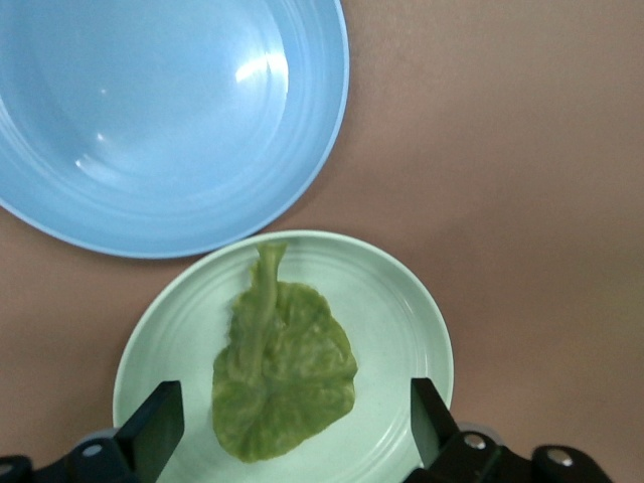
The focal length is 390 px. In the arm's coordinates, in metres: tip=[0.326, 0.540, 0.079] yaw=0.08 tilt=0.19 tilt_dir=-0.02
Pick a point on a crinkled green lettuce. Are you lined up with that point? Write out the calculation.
Crinkled green lettuce: at (287, 367)
Going straight down, the gripper lands at: (283, 330)
Error right in the image: about 0.001 m
Error up in the image: about -0.023 m
Image right, in the arm's axes = (cos(yaw), sin(yaw)) = (cos(0.08), sin(0.08)) = (0.997, 0.080)
Image up, in the arm's axes = (-sin(yaw), cos(yaw)) = (-0.080, 0.997)
Move = error right * image right + error up * image up = 0.001 * (0.997, 0.080) + (-0.023) * (-0.080, 0.997) = (0.003, -0.023) m
Goal = tip + move = (0.326, 0.540) + (0.003, -0.023) = (0.329, 0.517) m
Distance to move = sqrt(0.003^2 + (-0.023)^2) = 0.023 m
Lined up (within 0.02 m)? 0.023 >= 0.02, so no
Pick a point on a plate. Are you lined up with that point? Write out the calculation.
Plate: at (389, 317)
Going straight down, the gripper lands at: (283, 330)
Error right in the image: about 0.065 m
Error up in the image: about 0.003 m
Image right, in the arm's axes = (cos(yaw), sin(yaw)) = (cos(0.08), sin(0.08)) = (0.997, 0.080)
Image up, in the arm's axes = (-sin(yaw), cos(yaw)) = (-0.080, 0.997)
Move = error right * image right + error up * image up = 0.065 * (0.997, 0.080) + 0.003 * (-0.080, 0.997) = (0.065, 0.008) m
Goal = tip + move = (0.326, 0.540) + (0.065, 0.008) = (0.391, 0.548) m
Distance to move = sqrt(0.065^2 + 0.008^2) = 0.065 m
Lined up (within 0.02 m)? 0.065 >= 0.02, so no
